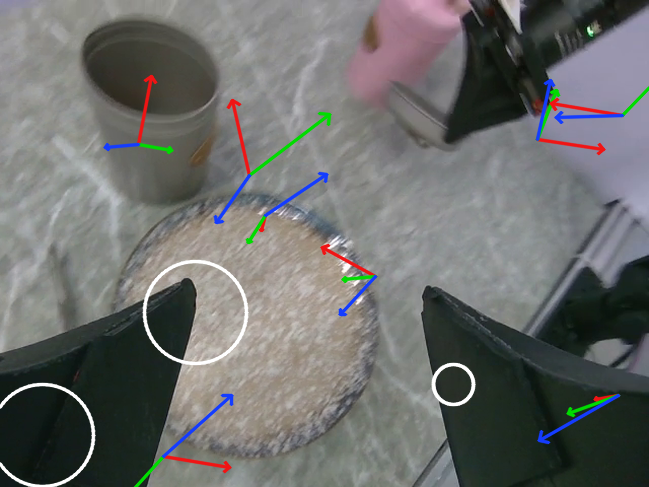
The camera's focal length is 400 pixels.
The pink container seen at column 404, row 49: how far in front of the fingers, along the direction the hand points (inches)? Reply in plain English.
About 16.7 inches along the axis.
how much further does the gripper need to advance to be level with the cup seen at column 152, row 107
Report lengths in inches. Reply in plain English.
Looks like 11.9 inches.
